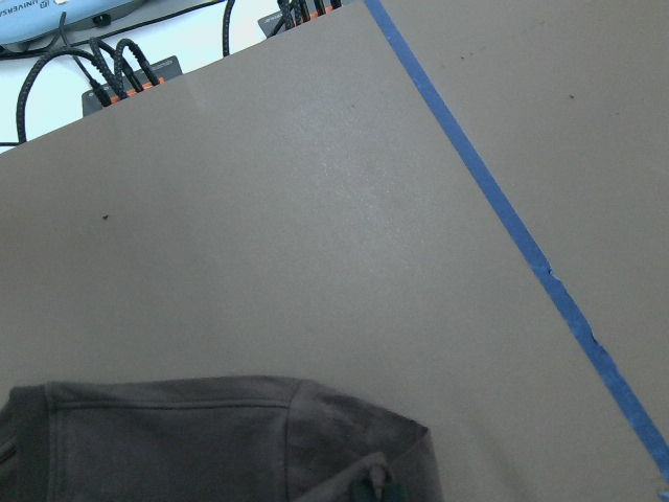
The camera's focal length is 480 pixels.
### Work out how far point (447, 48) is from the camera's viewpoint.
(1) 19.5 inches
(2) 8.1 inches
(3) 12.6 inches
(3) 12.6 inches

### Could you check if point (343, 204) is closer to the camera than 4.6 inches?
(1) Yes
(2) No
(2) No

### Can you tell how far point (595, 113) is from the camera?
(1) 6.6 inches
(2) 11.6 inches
(2) 11.6 inches

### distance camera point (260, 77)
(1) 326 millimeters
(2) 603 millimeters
(1) 326 millimeters

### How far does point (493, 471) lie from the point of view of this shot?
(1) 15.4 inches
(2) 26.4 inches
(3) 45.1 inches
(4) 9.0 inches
(4) 9.0 inches

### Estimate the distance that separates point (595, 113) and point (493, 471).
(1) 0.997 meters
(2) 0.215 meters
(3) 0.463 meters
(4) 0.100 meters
(2) 0.215 meters

